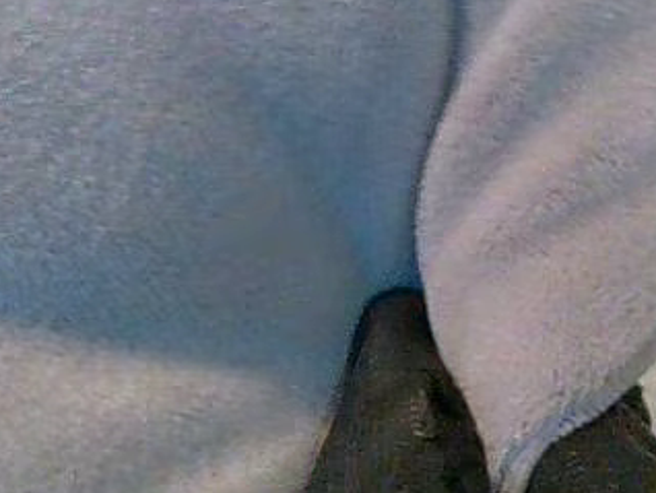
Operator: Where along the depth axis is the spot at pixel [646, 50], counting from the camera?
Robot: 3.0 in
Operator: Where along the depth axis is the spot at pixel [607, 161], counting from the camera?
Robot: 3.0 in
Operator: Where along the depth axis is the spot at pixel [223, 467], counting from the camera?
Robot: 3.0 in
Operator: Where along the depth axis is the spot at pixel [652, 81], counting from the camera?
Robot: 3.0 in
Operator: Where along the depth axis is the spot at pixel [624, 329], counting from the camera?
Robot: 2.8 in
Operator: Where along the depth axis is the spot at pixel [118, 312], counting from the camera?
Robot: 2.9 in
